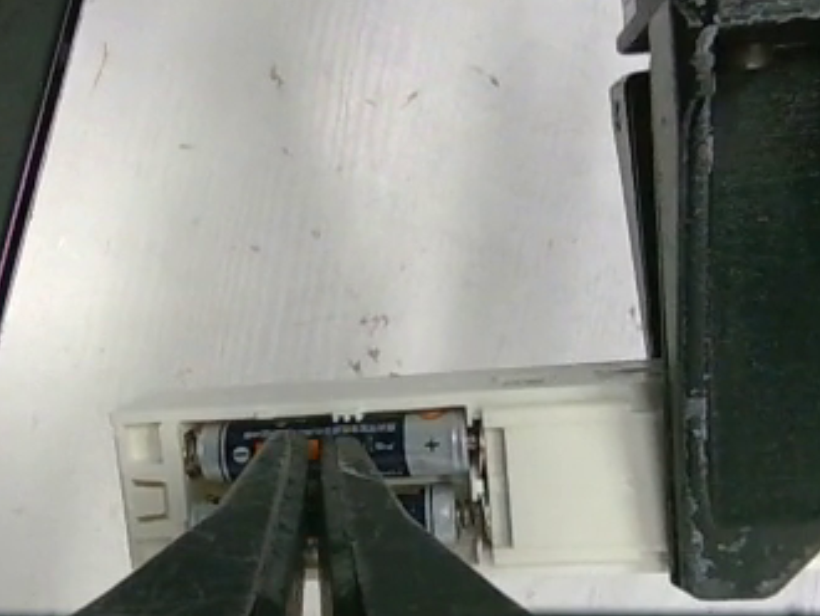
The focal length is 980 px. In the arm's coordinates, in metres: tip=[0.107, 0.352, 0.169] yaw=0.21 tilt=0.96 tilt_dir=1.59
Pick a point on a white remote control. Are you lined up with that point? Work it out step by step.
White remote control: at (570, 490)
Spot straight below the gripper: (173, 429)
Offset right in the picture: about 0.035 m
Offset up in the picture: about -0.003 m
Picture right, in the arm's axes = (cos(yaw), sin(yaw)) = (cos(0.21), sin(0.21)) = (0.978, 0.208)
Picture up, in the arm's axes = (-sin(yaw), cos(yaw)) = (-0.208, 0.978)
Move = offset right * picture right + offset up * picture up = 0.035 * (0.978, 0.208) + (-0.003) * (-0.208, 0.978) = (0.035, 0.004) m
New position = tip + move = (0.107, 0.352) + (0.035, 0.004) = (0.142, 0.356) m
Distance to move = sqrt(0.035^2 + 0.004^2) = 0.035 m
Lined up (within 0.02 m)? 0.035 >= 0.02, so no
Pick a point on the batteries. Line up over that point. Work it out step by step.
Batteries: at (408, 445)
Spot straight below the gripper: (173, 429)
Offset right in the picture: about 0.013 m
Offset up in the picture: about 0.002 m
Picture right, in the arm's axes = (cos(yaw), sin(yaw)) = (cos(0.21), sin(0.21)) = (0.978, 0.208)
Picture up, in the arm's axes = (-sin(yaw), cos(yaw)) = (-0.208, 0.978)
Move = offset right * picture right + offset up * picture up = 0.013 * (0.978, 0.208) + 0.002 * (-0.208, 0.978) = (0.012, 0.005) m
New position = tip + move = (0.107, 0.352) + (0.012, 0.005) = (0.119, 0.357) m
Distance to move = sqrt(0.012^2 + 0.005^2) = 0.013 m
Lined up before moving (within 0.02 m)? 0.013 < 0.02, so yes
